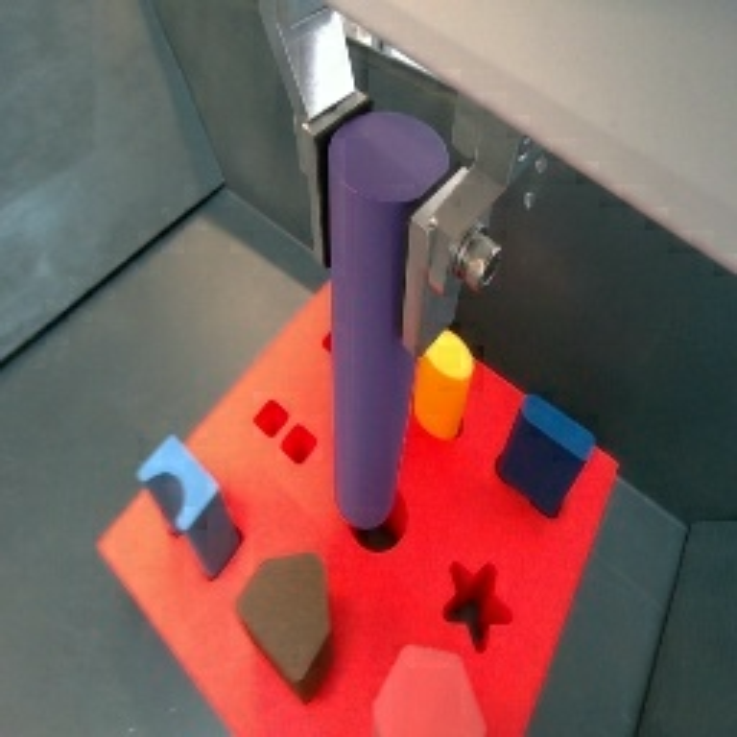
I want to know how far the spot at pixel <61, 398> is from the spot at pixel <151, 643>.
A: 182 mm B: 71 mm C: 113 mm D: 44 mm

A

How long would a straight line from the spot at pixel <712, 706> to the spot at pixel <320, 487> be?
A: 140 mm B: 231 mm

B

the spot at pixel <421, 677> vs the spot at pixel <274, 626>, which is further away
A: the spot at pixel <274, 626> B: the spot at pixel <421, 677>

A

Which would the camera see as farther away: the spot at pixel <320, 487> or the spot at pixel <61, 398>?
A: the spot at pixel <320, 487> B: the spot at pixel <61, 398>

B

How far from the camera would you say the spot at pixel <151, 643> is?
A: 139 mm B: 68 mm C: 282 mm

C

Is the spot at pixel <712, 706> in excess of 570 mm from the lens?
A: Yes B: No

B

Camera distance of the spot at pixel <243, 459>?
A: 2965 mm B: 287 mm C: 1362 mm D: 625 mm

B

